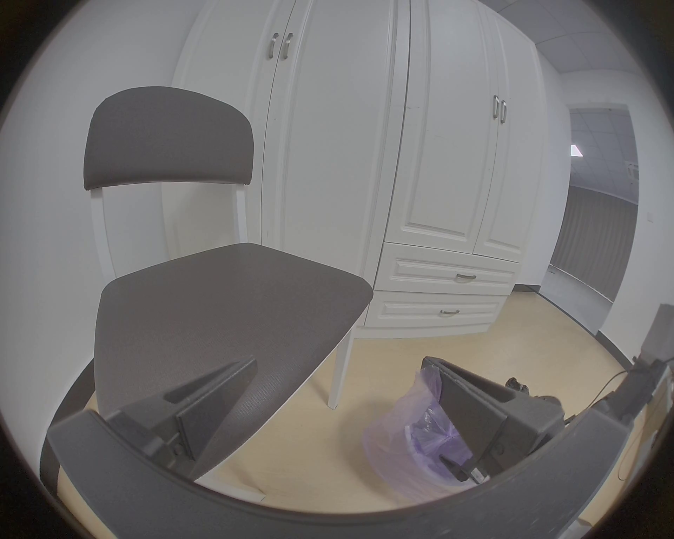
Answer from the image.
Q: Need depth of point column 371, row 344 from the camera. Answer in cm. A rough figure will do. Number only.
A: 76
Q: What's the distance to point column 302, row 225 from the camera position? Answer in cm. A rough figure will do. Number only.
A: 55
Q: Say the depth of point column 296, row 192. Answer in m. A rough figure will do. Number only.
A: 0.51
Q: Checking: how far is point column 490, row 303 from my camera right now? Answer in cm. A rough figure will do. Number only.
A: 75
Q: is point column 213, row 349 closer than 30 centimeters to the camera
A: yep
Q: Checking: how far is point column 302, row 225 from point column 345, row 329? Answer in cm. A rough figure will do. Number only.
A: 42
